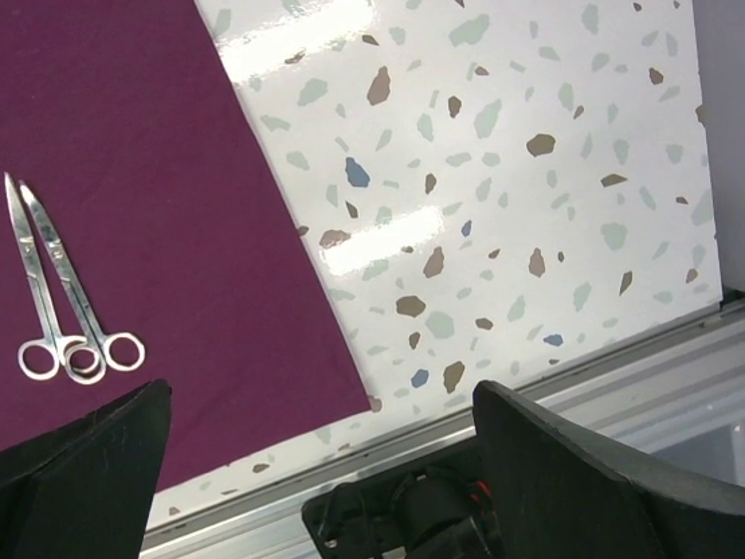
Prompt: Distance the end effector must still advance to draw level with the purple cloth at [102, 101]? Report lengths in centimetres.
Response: 21.9 cm forward.

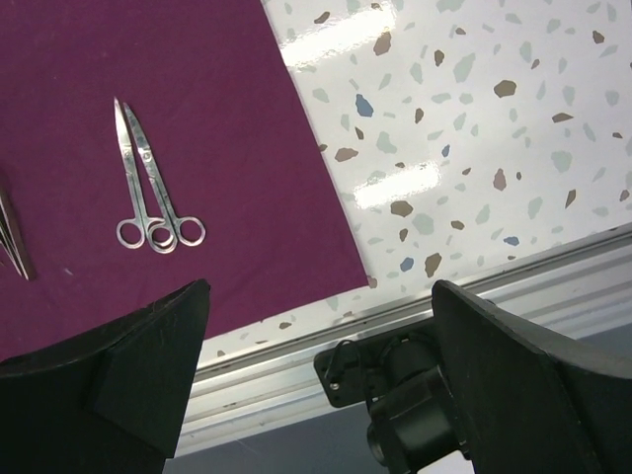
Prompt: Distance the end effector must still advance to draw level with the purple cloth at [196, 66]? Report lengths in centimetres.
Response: 23.9 cm forward.

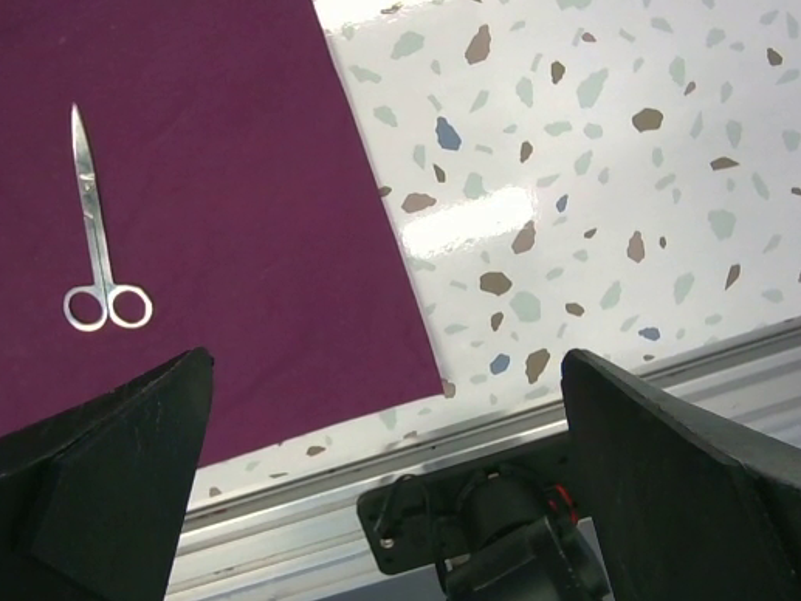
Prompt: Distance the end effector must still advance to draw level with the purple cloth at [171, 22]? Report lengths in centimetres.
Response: 24.5 cm forward.

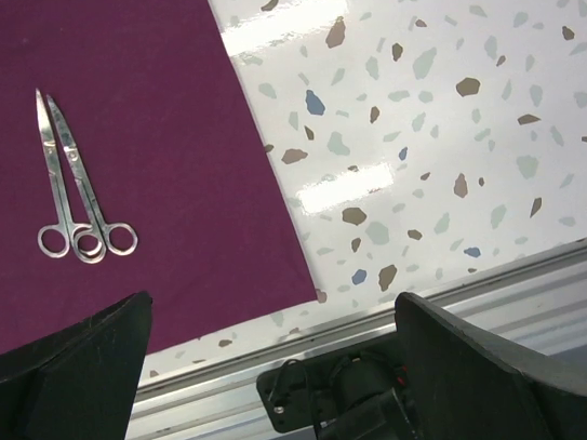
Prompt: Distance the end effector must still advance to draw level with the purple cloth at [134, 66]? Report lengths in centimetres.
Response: 23.2 cm forward.

